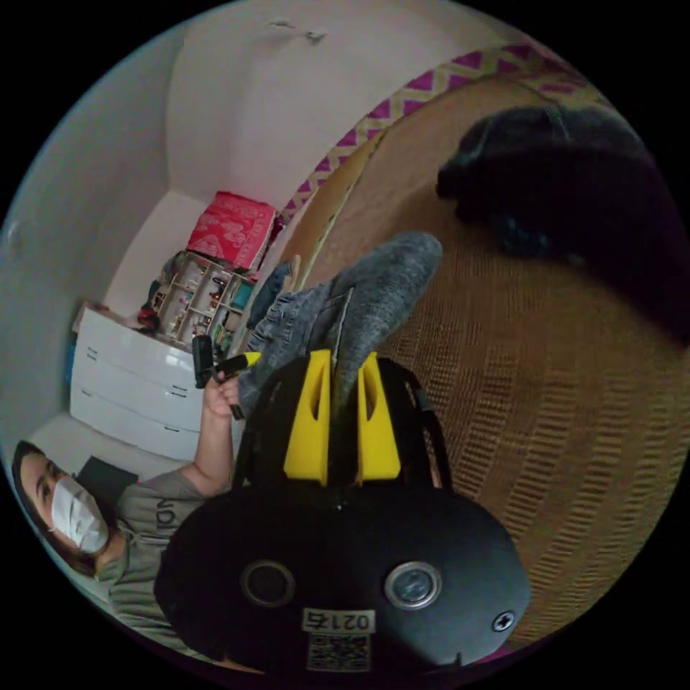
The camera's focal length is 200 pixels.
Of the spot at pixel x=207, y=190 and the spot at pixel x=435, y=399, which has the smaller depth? The spot at pixel x=435, y=399
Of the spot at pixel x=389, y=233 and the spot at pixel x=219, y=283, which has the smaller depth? The spot at pixel x=389, y=233
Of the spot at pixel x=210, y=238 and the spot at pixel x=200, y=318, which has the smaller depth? The spot at pixel x=210, y=238
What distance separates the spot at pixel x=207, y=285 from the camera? 2.47 meters
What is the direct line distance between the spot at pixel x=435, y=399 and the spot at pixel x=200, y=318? 3.30 meters
